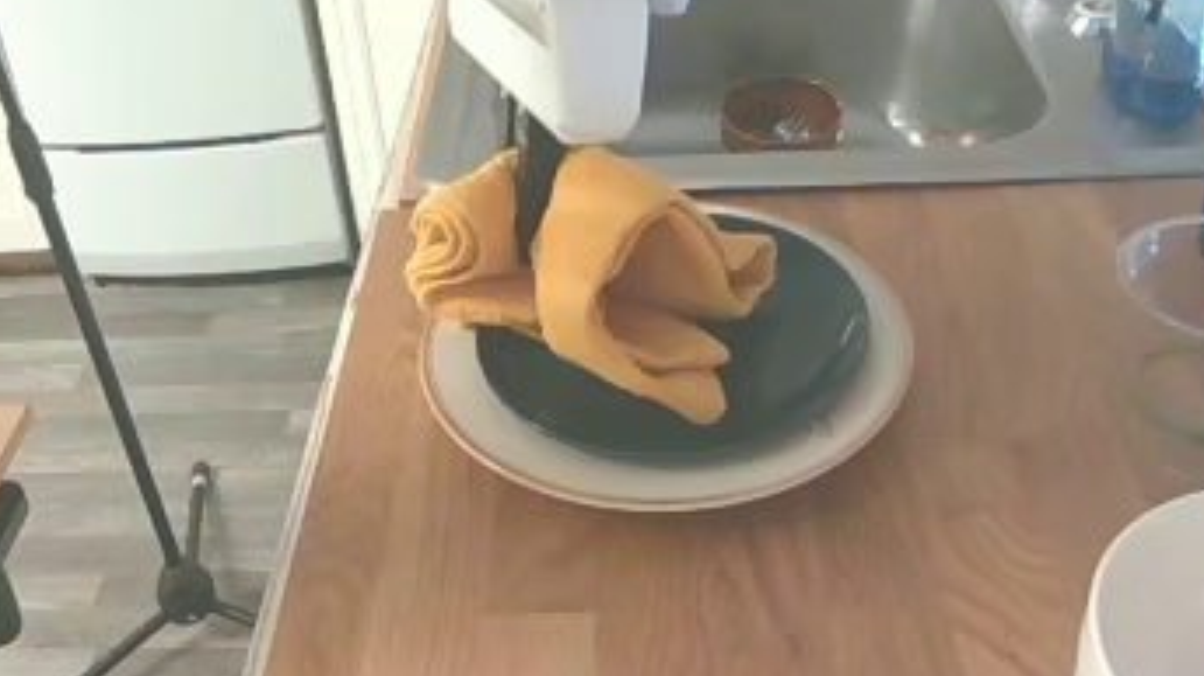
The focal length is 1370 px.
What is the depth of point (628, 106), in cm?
62.9
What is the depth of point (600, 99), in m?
0.624
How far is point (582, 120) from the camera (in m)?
0.625
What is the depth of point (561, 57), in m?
0.615
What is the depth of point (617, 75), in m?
0.623
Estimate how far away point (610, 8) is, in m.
0.616
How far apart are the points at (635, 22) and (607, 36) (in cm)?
1.5
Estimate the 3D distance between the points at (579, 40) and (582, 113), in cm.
3.4
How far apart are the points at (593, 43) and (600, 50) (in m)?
0.005
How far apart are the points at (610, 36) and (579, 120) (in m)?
0.040
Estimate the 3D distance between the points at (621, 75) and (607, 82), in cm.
0.7
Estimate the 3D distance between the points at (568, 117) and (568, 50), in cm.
3.1
